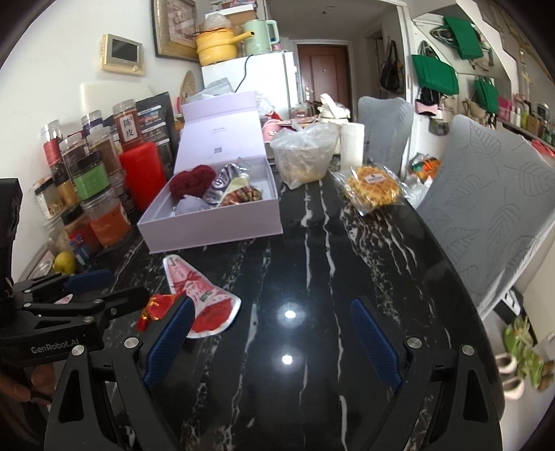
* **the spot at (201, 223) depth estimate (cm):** 29.2
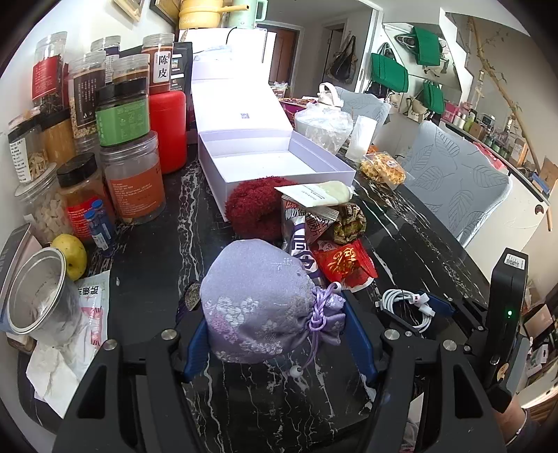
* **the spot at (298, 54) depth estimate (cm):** 274.7
